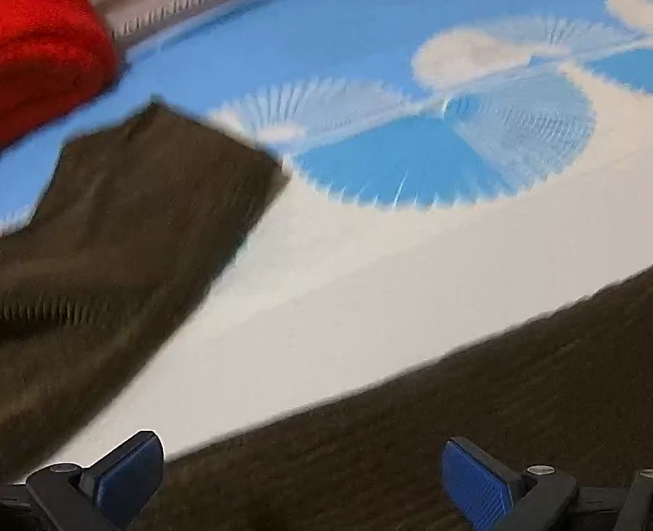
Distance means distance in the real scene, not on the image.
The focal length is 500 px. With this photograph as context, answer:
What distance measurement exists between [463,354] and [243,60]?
58.4 cm

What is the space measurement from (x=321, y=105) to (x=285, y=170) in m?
0.11

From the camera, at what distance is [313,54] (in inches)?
24.31

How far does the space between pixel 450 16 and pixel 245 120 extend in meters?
0.33

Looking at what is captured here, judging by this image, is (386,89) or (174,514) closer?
(174,514)

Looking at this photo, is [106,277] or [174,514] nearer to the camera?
[174,514]

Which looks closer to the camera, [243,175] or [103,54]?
[243,175]

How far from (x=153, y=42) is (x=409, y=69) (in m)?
0.64

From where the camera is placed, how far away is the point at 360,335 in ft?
0.89

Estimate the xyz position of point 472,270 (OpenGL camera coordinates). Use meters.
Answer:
(0.084, -0.002, -0.286)

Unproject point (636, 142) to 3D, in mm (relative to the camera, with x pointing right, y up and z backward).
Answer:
(242, 102, -339)

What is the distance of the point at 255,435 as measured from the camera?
216 mm

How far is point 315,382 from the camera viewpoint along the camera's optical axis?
10.12 inches

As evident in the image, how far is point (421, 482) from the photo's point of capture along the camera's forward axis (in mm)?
191

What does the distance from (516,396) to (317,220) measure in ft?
0.64

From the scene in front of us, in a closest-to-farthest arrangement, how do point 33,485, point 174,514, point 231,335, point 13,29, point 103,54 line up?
point 33,485
point 174,514
point 231,335
point 13,29
point 103,54

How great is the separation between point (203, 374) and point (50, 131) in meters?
0.65

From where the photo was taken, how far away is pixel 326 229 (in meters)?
0.35

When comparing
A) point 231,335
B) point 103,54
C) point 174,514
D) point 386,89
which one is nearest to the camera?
point 174,514

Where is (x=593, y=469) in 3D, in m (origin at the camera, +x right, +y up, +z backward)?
(0.111, -0.081, -0.177)

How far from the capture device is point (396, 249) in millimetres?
315

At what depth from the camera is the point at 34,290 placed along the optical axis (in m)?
0.32

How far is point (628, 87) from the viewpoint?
1.312ft
